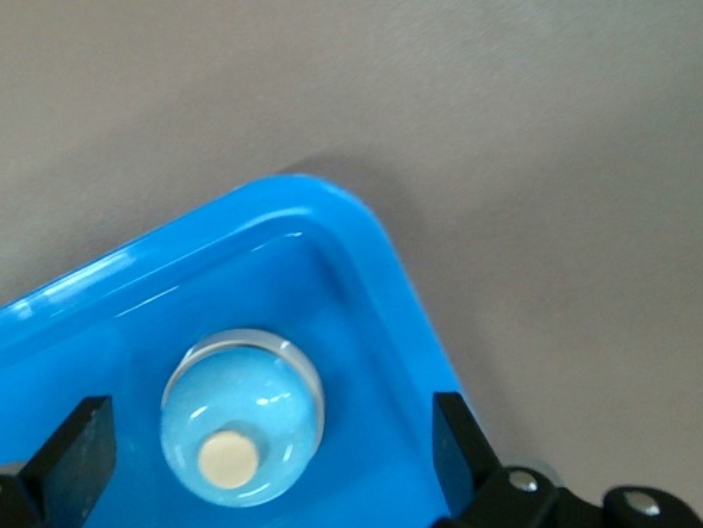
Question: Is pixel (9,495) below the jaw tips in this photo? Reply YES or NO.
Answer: YES

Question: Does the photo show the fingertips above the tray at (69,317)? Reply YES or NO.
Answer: NO

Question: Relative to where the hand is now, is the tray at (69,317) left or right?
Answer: left

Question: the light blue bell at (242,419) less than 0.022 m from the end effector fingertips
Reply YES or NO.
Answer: NO

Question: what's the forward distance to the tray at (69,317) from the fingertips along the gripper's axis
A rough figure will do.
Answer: 0.03 m

